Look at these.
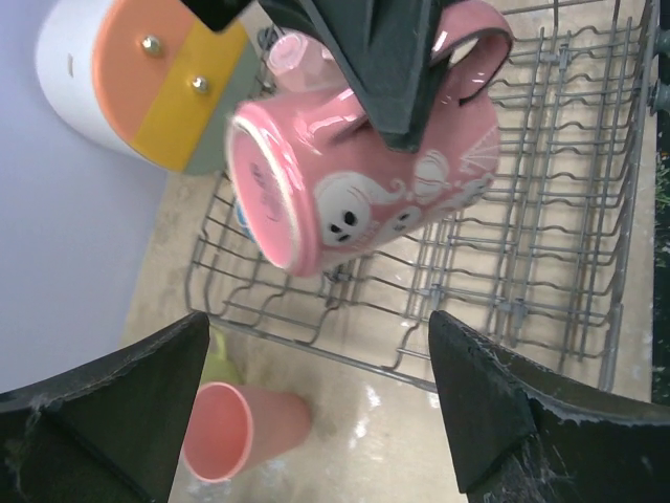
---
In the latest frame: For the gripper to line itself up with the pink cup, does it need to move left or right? left
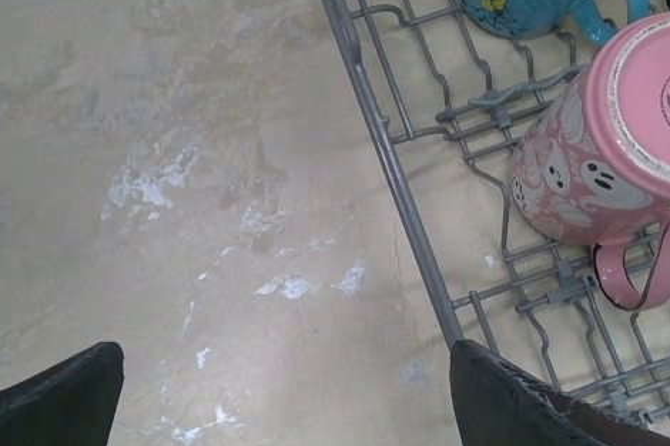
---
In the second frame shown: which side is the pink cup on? right
